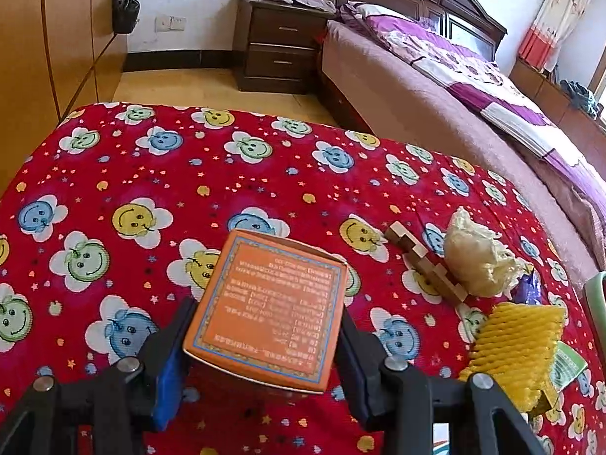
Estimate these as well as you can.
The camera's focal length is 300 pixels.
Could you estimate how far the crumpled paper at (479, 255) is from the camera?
about 15.7 centimeters
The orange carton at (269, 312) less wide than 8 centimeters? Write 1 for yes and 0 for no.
1
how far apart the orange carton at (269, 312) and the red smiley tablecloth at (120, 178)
about 16.2 centimeters
